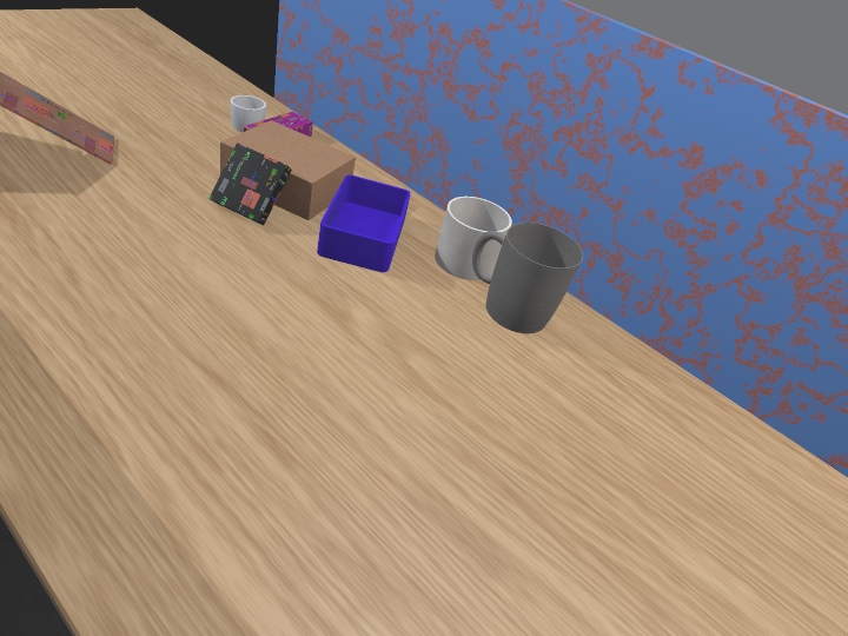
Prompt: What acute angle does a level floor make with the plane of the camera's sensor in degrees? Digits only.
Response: 51

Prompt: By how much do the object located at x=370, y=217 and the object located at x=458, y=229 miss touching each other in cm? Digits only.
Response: 4.9

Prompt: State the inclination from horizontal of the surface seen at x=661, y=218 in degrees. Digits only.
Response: 90

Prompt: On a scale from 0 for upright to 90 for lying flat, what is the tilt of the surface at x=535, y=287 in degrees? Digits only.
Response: 1

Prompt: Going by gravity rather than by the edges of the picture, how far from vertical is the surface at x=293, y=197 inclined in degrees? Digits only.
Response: 0

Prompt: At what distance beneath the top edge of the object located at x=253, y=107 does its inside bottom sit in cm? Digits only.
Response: 3.4

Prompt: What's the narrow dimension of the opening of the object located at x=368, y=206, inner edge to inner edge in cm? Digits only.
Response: 8.1

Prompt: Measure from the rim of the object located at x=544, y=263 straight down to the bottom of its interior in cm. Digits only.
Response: 9.2

